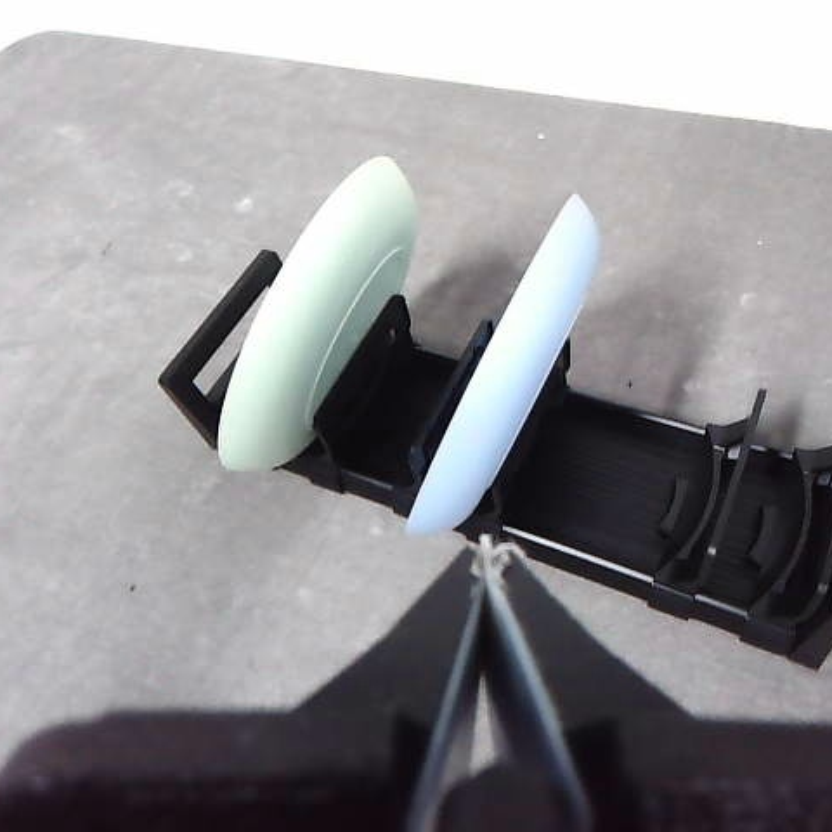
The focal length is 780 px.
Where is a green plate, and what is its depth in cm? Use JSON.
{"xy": [316, 312], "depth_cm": 37.3}
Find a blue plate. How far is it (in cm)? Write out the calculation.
Position in the image: (507, 390)
Edges: (428, 533), (592, 217)
Size in the image = √((592 − 428)² + (533 − 217)²) = 356 px
Physical size ≈ 15.8 cm
Distance from the camera = focal length × physical size ÷ size in the image = 780 × 15.8 ÷ 356 = 34.6 cm
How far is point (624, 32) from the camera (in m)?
0.614
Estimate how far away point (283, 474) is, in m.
0.513
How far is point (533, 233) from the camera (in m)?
0.603
